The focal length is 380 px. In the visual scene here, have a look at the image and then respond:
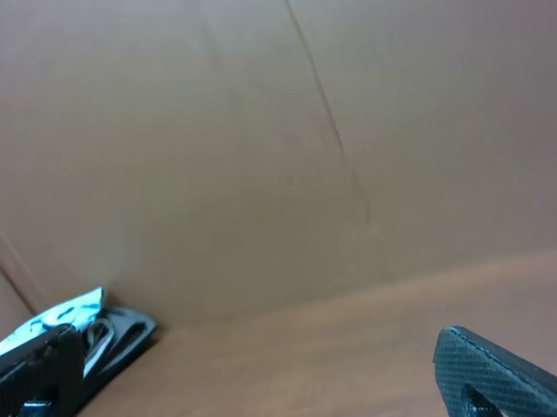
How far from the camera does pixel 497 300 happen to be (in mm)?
489

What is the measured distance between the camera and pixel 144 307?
0.840 meters

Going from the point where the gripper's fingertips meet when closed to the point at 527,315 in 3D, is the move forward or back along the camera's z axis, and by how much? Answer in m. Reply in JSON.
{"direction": "forward", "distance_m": 0.348}

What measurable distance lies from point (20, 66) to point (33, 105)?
0.076m

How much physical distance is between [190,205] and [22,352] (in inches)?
25.56

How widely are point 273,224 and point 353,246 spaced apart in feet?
0.471

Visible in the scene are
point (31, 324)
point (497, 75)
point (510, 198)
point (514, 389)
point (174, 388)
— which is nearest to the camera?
point (514, 389)

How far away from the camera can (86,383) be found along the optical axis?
25.98 inches

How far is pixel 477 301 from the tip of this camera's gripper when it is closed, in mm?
496

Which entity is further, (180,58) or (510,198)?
(180,58)

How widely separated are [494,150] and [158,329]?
751mm

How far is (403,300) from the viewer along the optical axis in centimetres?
58.1

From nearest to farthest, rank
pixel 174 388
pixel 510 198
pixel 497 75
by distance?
1. pixel 497 75
2. pixel 510 198
3. pixel 174 388

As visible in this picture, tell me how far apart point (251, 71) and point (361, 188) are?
10.05 inches

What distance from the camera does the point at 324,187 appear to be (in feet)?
2.056

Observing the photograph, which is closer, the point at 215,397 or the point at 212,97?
the point at 215,397

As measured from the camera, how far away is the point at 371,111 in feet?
1.853

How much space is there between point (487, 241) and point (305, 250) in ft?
0.933

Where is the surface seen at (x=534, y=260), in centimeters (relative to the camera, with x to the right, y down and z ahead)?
(35.8, 7.2, 54.3)

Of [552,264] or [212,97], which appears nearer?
[552,264]

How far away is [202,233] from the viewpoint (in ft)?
2.374

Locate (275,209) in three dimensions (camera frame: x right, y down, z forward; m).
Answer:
(-0.006, 0.001, 0.663)

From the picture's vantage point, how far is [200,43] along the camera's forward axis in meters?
0.597

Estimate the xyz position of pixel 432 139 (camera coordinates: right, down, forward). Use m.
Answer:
(0.222, -0.100, 0.556)

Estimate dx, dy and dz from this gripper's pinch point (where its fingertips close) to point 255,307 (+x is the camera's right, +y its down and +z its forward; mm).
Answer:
(-40, 162, 653)

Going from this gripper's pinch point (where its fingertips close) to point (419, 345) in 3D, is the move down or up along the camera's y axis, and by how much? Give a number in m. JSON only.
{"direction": "down", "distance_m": 0.134}

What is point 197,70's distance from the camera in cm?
61.4
